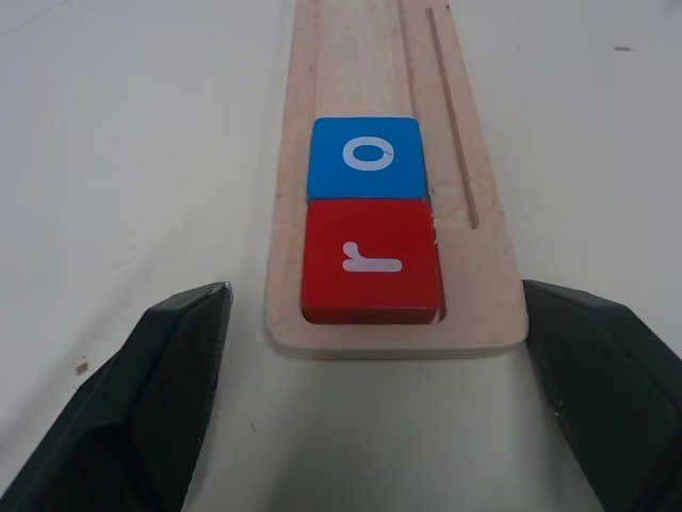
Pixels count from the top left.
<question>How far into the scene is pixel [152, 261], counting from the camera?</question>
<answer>11.4 centimetres</answer>
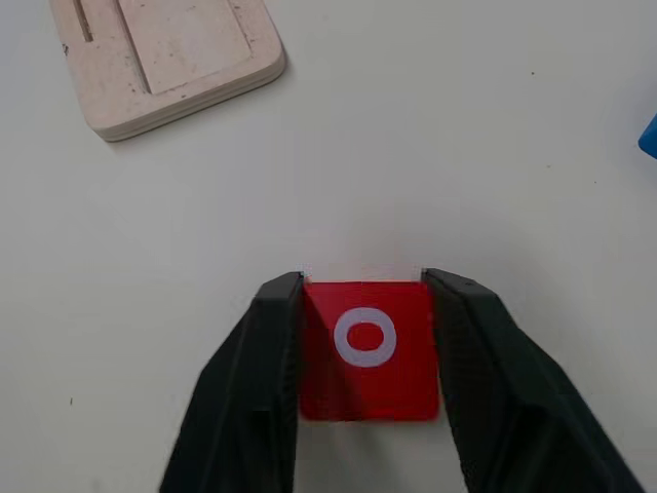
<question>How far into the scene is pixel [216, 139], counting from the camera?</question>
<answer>12.5 centimetres</answer>
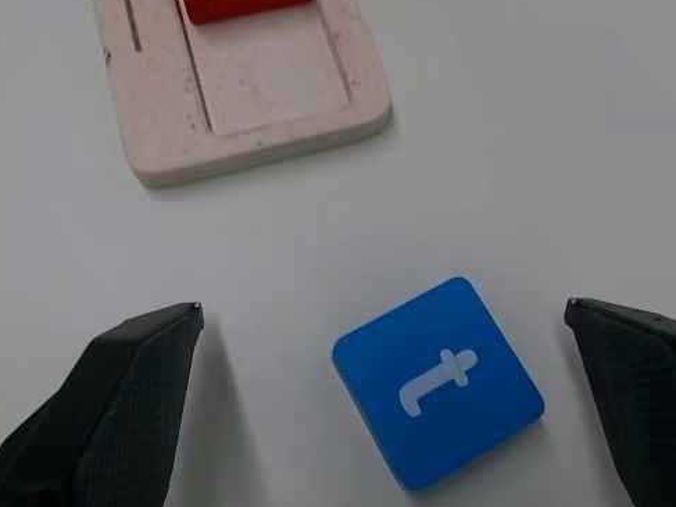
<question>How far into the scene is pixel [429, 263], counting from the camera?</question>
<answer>12.2 centimetres</answer>
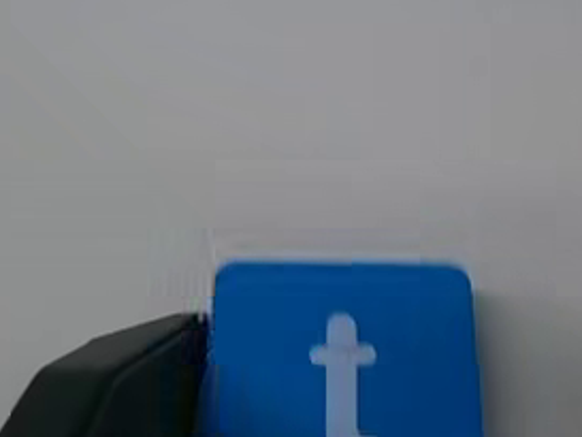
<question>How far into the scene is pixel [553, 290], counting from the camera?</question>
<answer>11.0 centimetres</answer>
